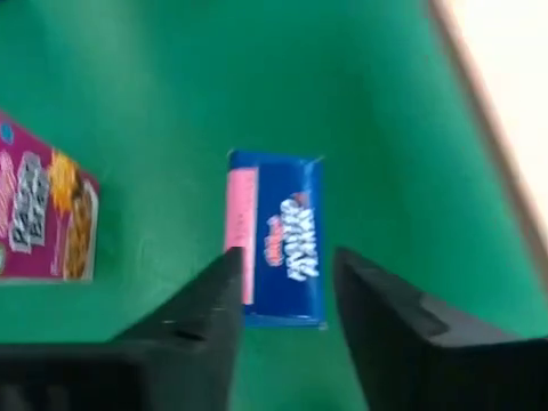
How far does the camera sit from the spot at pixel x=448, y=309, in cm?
about 7.0 centimetres
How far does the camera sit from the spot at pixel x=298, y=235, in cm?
about 15.4 centimetres
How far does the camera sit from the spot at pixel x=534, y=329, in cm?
about 27.8 centimetres
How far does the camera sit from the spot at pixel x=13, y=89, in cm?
about 28.2 centimetres
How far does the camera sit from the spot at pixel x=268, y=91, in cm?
about 30.0 centimetres
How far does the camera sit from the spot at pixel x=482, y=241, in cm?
about 28.9 centimetres
